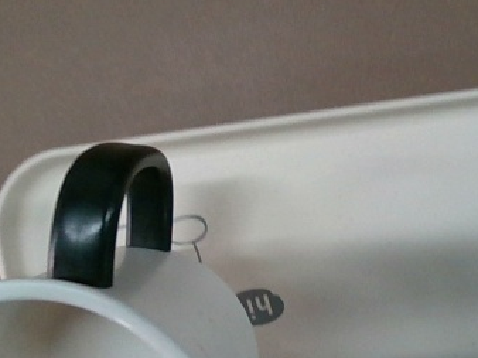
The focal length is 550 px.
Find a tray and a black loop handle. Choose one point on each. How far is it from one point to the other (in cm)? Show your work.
Tray: pixel (474, 275), depth ~ 23.6 cm
Black loop handle: pixel (113, 171), depth ~ 13.8 cm
Offset across the image ~ 13.2 cm
Depth offset = 23.6 - 13.8 = 9.8 cm
Total distance = sqrt(offset across the image**2 + depth offset**2) = sqrt(13.2**2 + 9.8**2) = 16.4 cm
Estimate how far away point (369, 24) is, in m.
0.233
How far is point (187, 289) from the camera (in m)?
0.156
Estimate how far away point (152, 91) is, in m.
0.239
